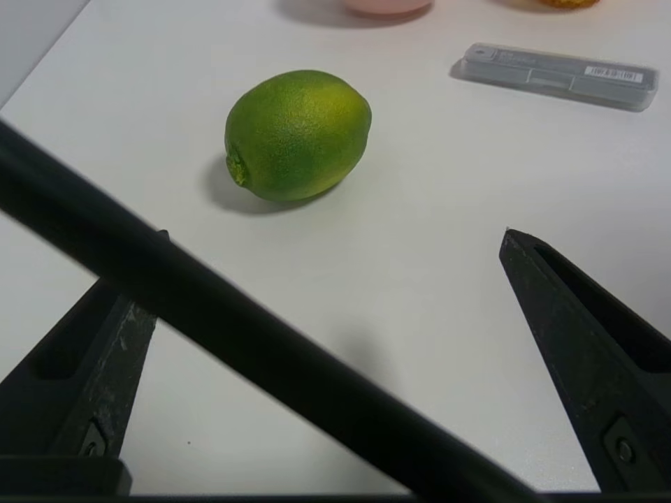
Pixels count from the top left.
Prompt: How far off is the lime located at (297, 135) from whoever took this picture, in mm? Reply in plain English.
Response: In this image, the depth of the lime located at (297, 135) is roughly 218 millimeters.

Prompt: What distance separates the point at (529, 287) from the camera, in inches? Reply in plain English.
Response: The depth of the point at (529, 287) is 4.5 inches.

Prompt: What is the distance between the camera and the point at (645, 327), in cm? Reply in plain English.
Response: Along the camera's viewing axis, the point at (645, 327) is 8.9 centimeters out.

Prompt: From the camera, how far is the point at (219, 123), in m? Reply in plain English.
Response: Measured from the camera, the point at (219, 123) is 0.322 meters away.

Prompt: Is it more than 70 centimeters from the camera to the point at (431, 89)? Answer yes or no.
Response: no

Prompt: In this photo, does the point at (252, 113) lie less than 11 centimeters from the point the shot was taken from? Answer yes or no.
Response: no

